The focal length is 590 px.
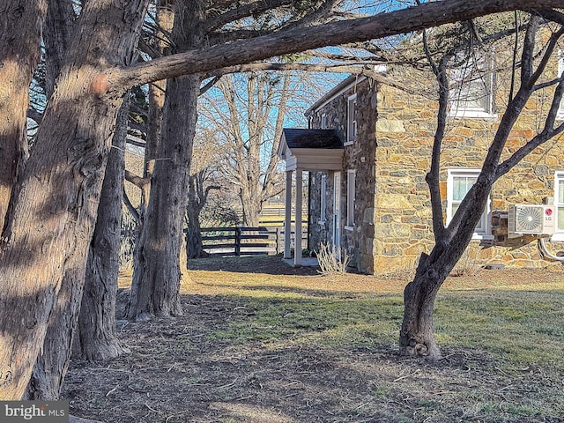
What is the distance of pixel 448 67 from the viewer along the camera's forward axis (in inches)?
261

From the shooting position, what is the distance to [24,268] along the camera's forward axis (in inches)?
108

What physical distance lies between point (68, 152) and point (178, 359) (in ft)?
10.5

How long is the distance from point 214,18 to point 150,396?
16.7ft

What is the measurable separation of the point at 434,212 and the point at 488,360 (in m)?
1.40

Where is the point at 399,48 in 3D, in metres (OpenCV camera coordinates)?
(1.62, -2.24, 8.14)

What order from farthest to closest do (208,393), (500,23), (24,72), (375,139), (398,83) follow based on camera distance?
(375,139) → (398,83) → (500,23) → (208,393) → (24,72)

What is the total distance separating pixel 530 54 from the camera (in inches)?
191

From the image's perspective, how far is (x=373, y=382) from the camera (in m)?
4.63

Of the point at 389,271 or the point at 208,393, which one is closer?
the point at 208,393

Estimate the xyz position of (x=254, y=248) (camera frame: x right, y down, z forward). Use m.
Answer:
(-0.99, 1.30, 21.03)

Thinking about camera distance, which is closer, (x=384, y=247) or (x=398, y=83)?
(x=398, y=83)

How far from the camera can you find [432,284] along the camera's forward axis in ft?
16.9

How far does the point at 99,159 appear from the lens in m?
2.95

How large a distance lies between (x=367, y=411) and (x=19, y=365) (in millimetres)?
2283

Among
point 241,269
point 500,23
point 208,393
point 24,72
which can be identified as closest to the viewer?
point 24,72

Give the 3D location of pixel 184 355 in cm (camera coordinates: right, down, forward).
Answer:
(-94, 139, 568)

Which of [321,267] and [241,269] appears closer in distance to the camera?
[321,267]

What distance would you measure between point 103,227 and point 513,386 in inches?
148

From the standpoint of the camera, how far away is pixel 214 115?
2347cm

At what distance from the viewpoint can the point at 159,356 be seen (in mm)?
5676

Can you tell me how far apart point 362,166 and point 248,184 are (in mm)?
12137

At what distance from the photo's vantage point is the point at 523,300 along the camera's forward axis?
332 inches
